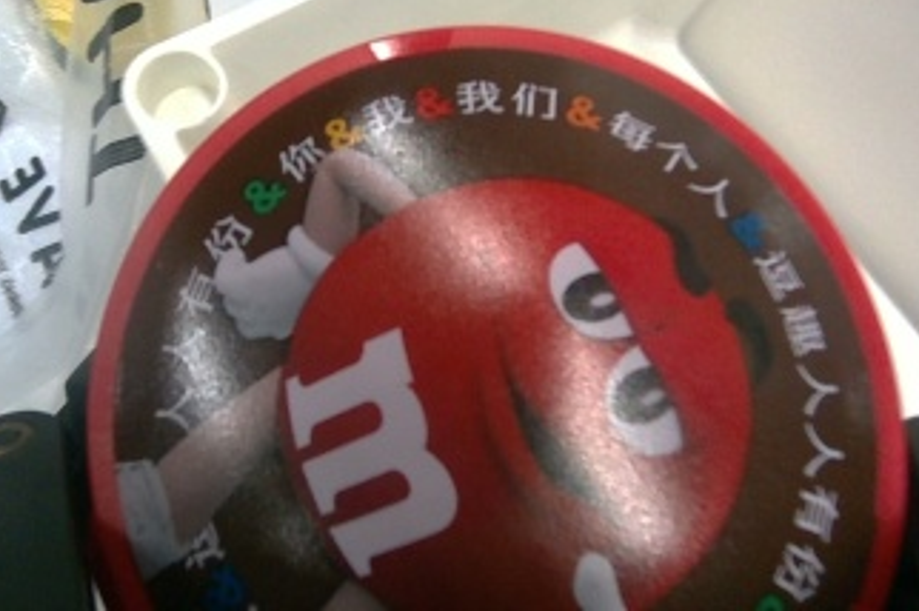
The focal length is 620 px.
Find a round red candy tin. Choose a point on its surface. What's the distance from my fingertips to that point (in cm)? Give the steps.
Where the fingertips would meet: at (430, 303), depth ~ 11.2 cm
Round red candy tin: at (495, 381), depth ~ 6.7 cm
Ahead = object depth - fingertip depth = 6.7 - 11.2 = -4.5 cm
Right of the fingertips ~ 0.3 cm
Down from the fingertips ~ 0.6 cm
Straight-line distance = sqrt(ahead**2 + right**2 + down**2) = sqrt((-4.5)**2 + 0.3**2 + 0.6**2) = 4.5 cm
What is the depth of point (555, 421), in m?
0.066
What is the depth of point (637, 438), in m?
0.065
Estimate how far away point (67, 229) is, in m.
0.184
